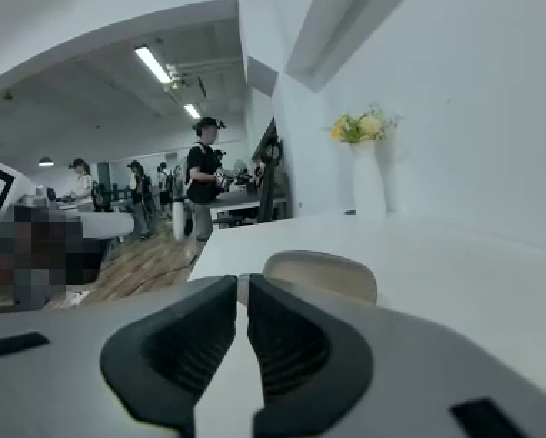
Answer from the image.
> Is distance camera to the white vase at x=368, y=182 smaller than 20 inches?
No
> The surface at x=162, y=45 — depth?
89.6 inches
> What is the depth value of the surface at x=298, y=158?
43.8 inches
> Let me know the depth of the surface at x=249, y=254.
21.4 inches
> Is the surface at x=270, y=271 in excess of 20 inches from the lens?
No
> Is distance camera to the surface at x=282, y=140 smaller than 30 inches?
No
> Check whether the surface at x=73, y=10 lies at a greater depth than the surface at x=193, y=89.
No
> Between the white vase at x=368, y=182 and the surface at x=270, y=271, how far is it?
17.9 inches
